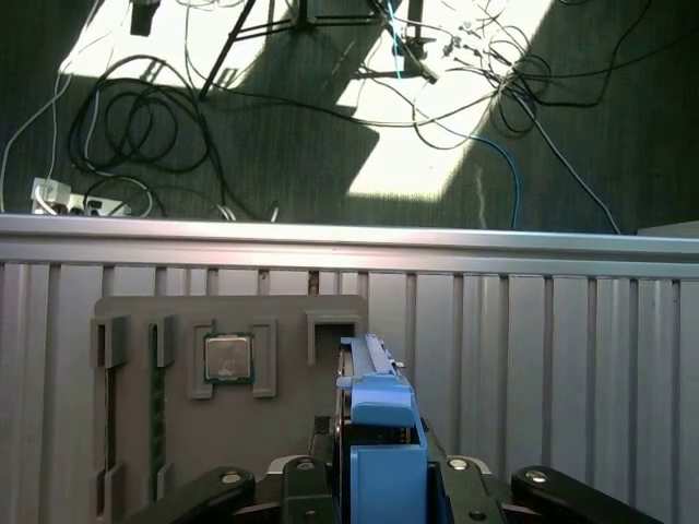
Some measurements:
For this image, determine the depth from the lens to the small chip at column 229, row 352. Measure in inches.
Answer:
12.6 inches
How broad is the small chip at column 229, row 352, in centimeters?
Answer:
3.3 centimeters
